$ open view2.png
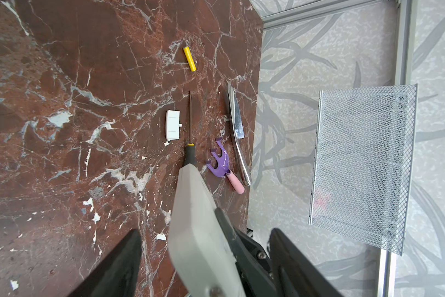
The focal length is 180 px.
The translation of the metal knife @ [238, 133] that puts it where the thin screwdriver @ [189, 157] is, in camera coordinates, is 12.3 cm left, 4.4 cm down and 15.1 cm back.
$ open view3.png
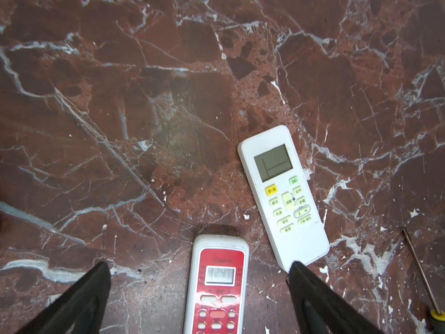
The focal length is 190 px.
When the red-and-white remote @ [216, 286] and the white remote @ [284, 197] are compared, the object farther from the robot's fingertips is the white remote.
